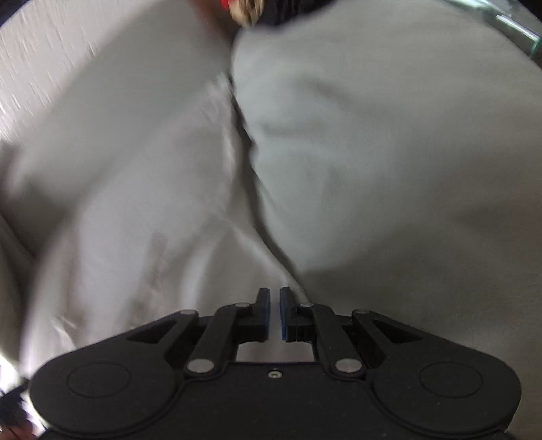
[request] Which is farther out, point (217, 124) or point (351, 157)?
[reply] Point (217, 124)
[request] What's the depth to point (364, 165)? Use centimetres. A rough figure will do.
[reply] 13 cm
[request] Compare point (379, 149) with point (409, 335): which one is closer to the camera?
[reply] Point (409, 335)
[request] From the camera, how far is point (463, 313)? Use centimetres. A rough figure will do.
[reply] 8 cm
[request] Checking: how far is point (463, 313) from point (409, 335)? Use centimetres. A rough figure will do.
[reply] 3 cm
